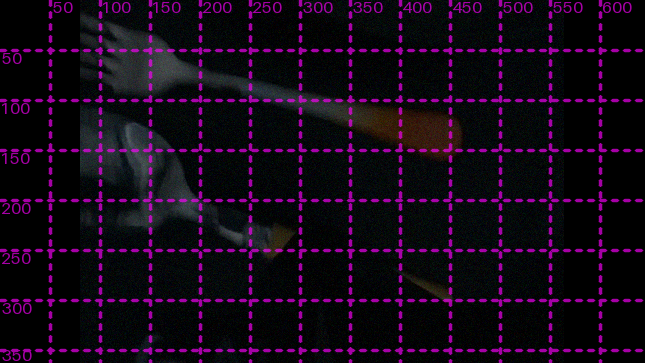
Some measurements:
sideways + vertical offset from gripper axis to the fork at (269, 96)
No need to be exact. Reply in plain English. 2 centimeters to the left and 4 centimeters up, then it's aligned.
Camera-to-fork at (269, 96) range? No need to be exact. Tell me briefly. 13 centimeters.
